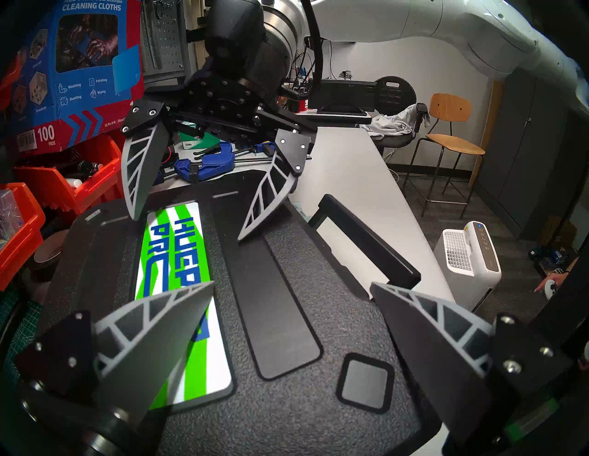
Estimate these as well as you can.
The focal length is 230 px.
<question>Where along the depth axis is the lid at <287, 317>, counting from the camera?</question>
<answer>4.1 inches</answer>
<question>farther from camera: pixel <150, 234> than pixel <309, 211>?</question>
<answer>no</answer>
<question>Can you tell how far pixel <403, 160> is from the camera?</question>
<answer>98.2 inches</answer>
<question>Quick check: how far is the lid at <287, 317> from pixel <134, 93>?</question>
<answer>15.5 inches</answer>
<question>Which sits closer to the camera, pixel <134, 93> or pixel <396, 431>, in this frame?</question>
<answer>pixel <396, 431></answer>
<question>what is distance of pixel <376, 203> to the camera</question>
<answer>15.7 inches</answer>
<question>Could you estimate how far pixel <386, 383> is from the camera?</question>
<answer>3.0 inches</answer>
